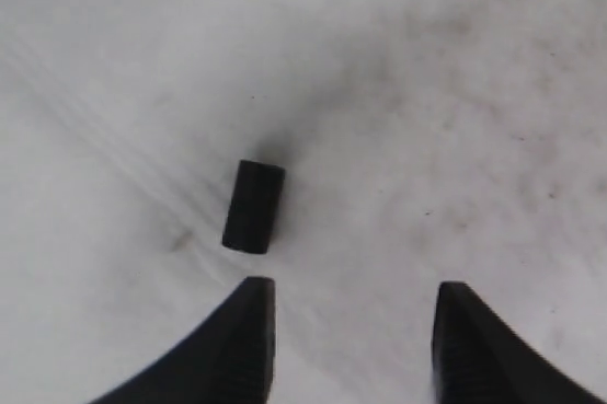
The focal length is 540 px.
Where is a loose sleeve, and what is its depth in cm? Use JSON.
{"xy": [253, 207], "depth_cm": 19.6}
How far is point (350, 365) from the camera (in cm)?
21.0
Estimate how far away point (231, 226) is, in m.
0.197
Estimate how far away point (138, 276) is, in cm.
20.8
